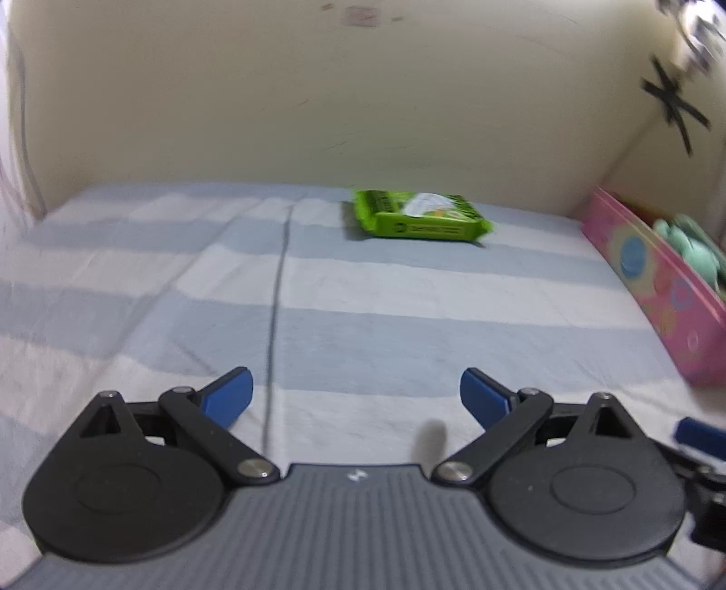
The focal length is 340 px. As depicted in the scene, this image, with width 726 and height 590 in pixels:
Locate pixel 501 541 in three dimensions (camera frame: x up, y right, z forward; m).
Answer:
(-0.039, 0.023, 0.040)

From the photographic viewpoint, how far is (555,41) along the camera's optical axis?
273 mm

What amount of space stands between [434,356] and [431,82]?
0.31 meters

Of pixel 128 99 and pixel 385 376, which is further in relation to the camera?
pixel 128 99

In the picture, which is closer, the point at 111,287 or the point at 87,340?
the point at 87,340

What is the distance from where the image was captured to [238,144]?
0.36 meters

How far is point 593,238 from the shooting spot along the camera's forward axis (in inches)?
14.17

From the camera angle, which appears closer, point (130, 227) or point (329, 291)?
point (329, 291)

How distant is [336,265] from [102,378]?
17.9 centimetres

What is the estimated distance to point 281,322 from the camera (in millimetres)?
200

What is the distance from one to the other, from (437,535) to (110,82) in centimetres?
51.2

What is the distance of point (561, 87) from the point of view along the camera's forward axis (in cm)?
31.2

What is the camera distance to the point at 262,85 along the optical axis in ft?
1.05

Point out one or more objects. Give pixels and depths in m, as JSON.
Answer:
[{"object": "striped sheet", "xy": [363, 317], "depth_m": 0.211}, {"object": "cream wall", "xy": [317, 113], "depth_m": 0.346}, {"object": "green wipes pack", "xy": [419, 221], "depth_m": 0.290}]

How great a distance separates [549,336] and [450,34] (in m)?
0.33

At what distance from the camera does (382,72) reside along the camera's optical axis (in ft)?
1.04

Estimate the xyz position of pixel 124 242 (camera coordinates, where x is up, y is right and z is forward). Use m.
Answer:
(0.047, -0.214, 0.259)

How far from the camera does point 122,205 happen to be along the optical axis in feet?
1.05
